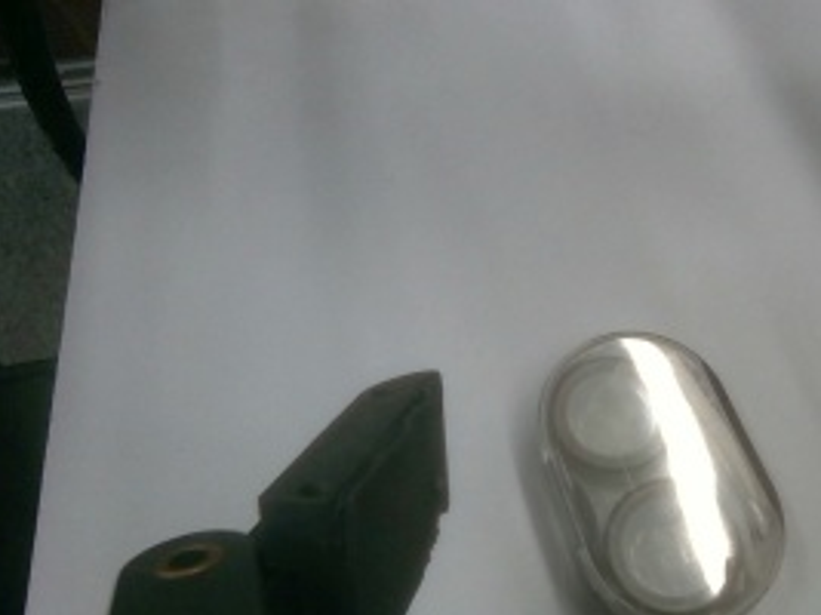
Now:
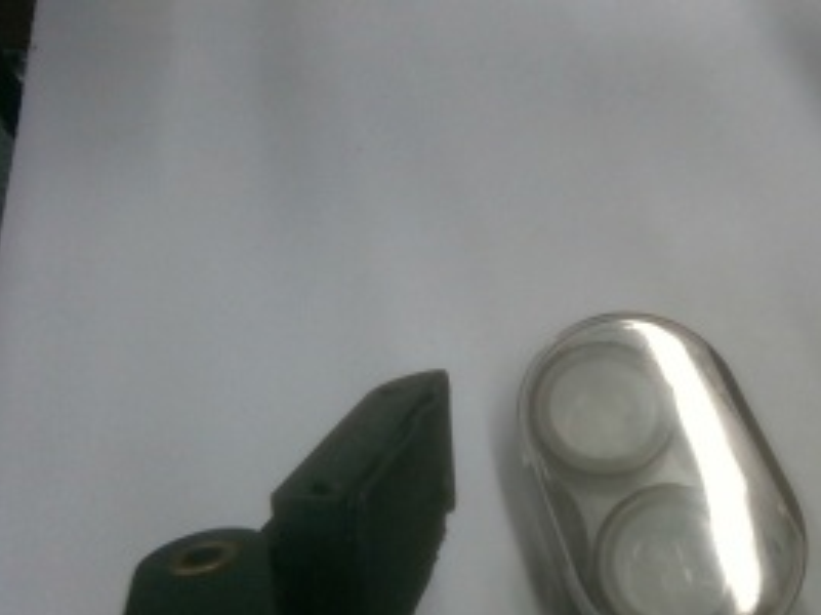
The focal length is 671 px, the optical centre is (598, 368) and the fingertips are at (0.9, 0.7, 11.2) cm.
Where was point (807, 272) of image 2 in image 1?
[789, 296]
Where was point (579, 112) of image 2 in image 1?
[587, 147]
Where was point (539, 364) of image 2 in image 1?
[558, 373]
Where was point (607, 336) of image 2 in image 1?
[616, 352]
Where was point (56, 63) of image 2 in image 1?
[120, 96]
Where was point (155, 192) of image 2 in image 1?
[210, 212]
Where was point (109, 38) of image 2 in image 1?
[165, 74]
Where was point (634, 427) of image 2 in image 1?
[638, 430]
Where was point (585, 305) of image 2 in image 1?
[595, 322]
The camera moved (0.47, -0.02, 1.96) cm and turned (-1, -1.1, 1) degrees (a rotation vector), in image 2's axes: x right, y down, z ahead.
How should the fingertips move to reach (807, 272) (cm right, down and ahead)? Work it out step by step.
Same point in image 1: (789, 296)
Lens distortion: small
With the camera's turn undone = (789, 296) rotated by (1, 1.1, -1) degrees = (802, 280)
Disparity in y = 280 − 272 = 8 px, too small to triangulate
Depth by eye ≈ 15.6 cm
Right of the camera = (x − centre x) × depth / focal length = (807 − 598) × 15.6 / 671 = 4.9 cm
Down from the camera = (y − centre y) × depth / focal length = (272 − 368) × 15.6 / 671 = -2.2 cm
Offset = (right, down, depth) − fingertips = (4.9, -2.2, 15.6) − (0.9, 0.7, 11.2) = (4.0, -2.9, 4.4) cm
Between the fingers? no
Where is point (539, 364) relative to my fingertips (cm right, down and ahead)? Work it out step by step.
Same point in image 1: (558, 373)
Lens distortion: small
With the camera's turn undone = (558, 373) rotated by (1, 1.1, -1) degrees = (571, 362)
Disparity in x = 571 − 539 = 32 px
Pixels from centre = 571 − 598 = -27 px
Depth = (focal length × move right − pixels from centre × move ahead) / disparity = (671 × 0.47 − (-27) × 1.96) / 32 = (315.37 − (-52.92)) / 32 = 368.29 / 32 = 11.5 cm
Right of the camera = (x − centre x) × depth / focal length = (539 − 598) × 11.5 / 671 = -1.0 cm
Down from the camera = (y − centre y) × depth / focal length = (364 − 368) × 11.5 / 671 = -0.1 cm
Offset = (right, down, depth) − fingertips = (-1.0, -0.1, 11.5) − (0.9, 0.7, 11.2) = (-1.9, -0.8, 0.3) cm
Between the fingers? yes
